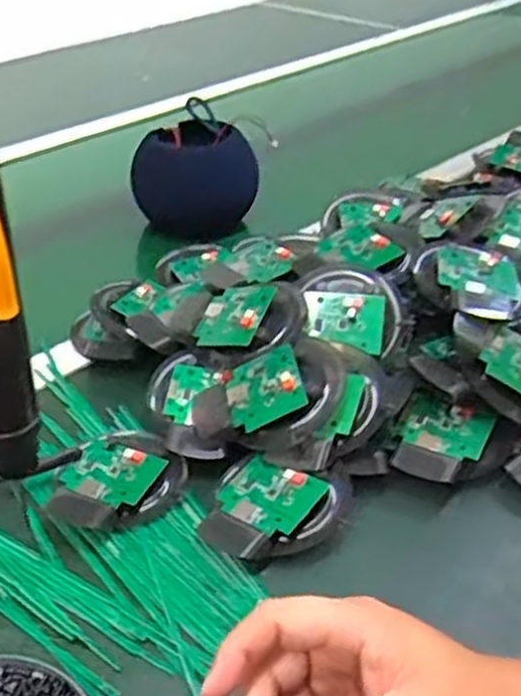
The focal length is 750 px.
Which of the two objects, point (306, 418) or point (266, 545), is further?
point (306, 418)

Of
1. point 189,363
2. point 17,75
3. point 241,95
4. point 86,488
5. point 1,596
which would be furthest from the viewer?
point 17,75

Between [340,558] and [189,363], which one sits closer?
[340,558]

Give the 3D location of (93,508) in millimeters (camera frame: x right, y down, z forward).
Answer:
(-104, 101, 458)

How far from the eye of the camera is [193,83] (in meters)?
1.761

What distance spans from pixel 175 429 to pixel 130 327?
0.394 feet

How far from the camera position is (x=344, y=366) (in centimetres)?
53.3

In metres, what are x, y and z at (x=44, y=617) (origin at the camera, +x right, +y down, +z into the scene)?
(-0.125, 0.155, 0.415)

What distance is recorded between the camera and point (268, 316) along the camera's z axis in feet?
1.916

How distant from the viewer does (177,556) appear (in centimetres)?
45.5

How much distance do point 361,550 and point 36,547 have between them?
20.5 centimetres

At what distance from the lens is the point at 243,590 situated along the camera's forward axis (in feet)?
1.427

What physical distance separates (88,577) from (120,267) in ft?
1.638

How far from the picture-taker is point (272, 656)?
330mm

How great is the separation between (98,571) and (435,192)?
1.926ft

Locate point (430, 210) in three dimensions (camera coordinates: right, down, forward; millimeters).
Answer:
(153, -123, 712)

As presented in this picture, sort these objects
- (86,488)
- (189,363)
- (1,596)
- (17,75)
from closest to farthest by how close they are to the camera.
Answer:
(1,596)
(86,488)
(189,363)
(17,75)

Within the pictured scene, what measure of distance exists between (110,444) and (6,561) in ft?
0.363

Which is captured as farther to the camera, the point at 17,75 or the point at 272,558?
the point at 17,75

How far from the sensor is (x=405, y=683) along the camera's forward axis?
0.307 metres

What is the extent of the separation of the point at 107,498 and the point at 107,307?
0.702ft

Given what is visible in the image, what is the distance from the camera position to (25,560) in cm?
44.8

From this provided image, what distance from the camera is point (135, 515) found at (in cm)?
48.0
